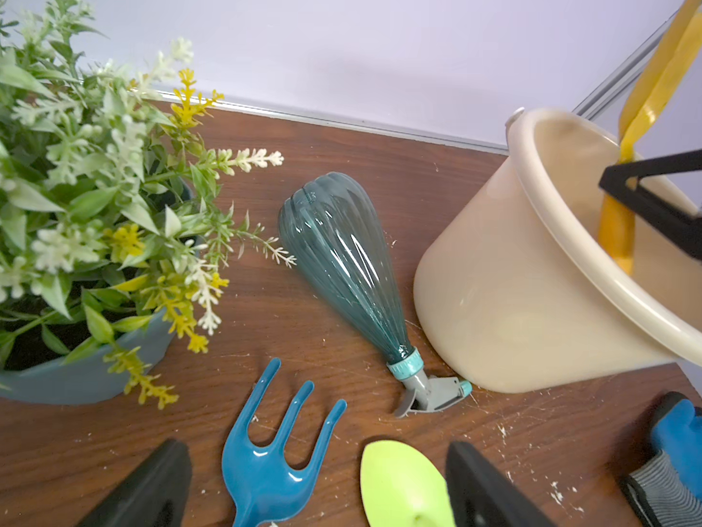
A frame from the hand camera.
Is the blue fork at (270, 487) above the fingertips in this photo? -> No.
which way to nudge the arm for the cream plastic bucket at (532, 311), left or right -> The answer is right.
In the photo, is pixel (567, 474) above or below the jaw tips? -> Pixel (567, 474) appears below the jaw tips in the photo.
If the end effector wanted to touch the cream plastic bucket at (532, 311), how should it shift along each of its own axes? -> Move the gripper 15.5 cm right, 4.5 cm down and 12.6 cm forward.
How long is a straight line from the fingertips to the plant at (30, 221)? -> It's 10.3 cm.
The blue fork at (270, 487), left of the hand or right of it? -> The answer is left.
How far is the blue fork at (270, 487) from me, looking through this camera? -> It's roughly 22.7 cm from the lens.
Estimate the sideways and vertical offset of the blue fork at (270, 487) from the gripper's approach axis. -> Aligning the claw with the blue fork at (270, 487) in the tool frame takes 3.0 cm left and 14.7 cm down.
